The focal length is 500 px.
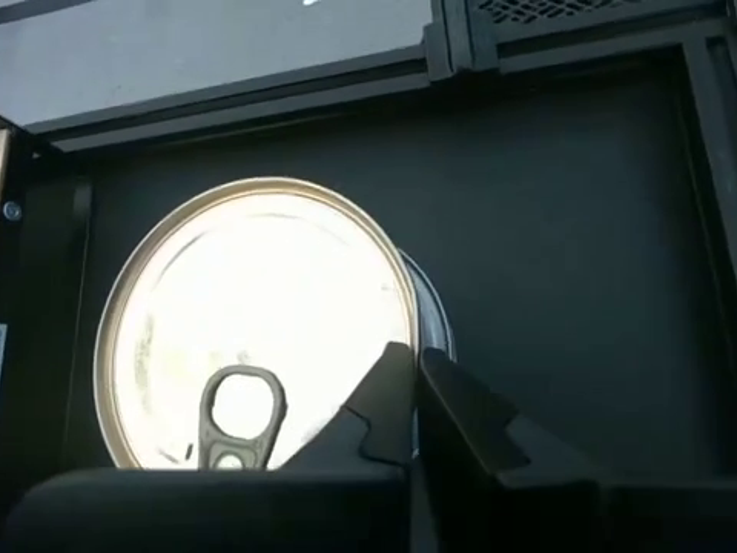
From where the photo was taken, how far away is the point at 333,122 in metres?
0.21

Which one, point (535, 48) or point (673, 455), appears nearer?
point (673, 455)

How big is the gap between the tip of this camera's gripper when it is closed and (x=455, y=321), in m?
0.07

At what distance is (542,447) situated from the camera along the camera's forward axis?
64mm

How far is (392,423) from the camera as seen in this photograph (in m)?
0.07

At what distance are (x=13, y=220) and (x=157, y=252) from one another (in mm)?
107

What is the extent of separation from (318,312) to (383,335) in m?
0.02

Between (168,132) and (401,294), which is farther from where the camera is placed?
(168,132)

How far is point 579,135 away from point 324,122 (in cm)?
10.1

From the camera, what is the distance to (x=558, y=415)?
0.16 m

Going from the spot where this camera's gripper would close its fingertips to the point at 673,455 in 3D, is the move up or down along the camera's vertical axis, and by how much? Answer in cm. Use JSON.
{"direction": "down", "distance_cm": 3.7}

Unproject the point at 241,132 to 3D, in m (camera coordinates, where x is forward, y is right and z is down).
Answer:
(0.216, -0.055, -0.062)

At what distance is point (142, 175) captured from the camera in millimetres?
235

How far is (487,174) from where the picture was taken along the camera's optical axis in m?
0.19

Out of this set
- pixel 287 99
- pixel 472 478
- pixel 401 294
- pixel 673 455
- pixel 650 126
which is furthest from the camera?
pixel 287 99

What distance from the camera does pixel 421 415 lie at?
0.09 metres

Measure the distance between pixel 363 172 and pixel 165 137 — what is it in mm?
89

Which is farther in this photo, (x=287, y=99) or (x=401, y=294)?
(x=287, y=99)

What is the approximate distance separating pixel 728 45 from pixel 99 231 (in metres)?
0.26

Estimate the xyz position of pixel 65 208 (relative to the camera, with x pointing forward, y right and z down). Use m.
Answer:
(0.224, -0.136, -0.031)

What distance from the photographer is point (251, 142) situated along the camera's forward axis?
0.22 meters

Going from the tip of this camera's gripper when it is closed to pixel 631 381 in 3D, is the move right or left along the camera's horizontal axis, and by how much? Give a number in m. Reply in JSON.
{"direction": "right", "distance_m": 0.074}

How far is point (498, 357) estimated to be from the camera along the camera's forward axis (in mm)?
174

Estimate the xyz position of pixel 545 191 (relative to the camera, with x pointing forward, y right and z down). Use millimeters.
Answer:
(182, 65, -31)

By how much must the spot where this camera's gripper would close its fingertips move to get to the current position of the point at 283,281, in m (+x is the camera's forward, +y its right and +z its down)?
(0.013, -0.033, -0.018)

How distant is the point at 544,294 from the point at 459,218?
42 mm

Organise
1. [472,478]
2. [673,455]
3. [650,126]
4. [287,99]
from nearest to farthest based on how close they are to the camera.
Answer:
1. [472,478]
2. [673,455]
3. [650,126]
4. [287,99]
